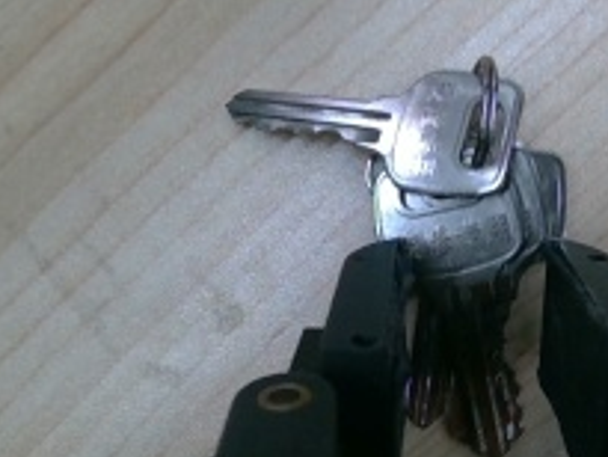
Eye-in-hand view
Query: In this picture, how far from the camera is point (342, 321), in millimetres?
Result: 77 millimetres.
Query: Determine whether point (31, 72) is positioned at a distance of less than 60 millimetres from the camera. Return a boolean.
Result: False
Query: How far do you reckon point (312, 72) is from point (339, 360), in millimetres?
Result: 63 millimetres.
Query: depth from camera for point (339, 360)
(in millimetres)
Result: 72 millimetres.
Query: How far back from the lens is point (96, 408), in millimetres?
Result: 124 millimetres.
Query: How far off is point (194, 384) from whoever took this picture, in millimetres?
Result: 120 millimetres.
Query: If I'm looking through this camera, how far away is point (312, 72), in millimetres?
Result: 119 millimetres.
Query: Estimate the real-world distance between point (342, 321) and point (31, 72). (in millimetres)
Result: 85 millimetres.
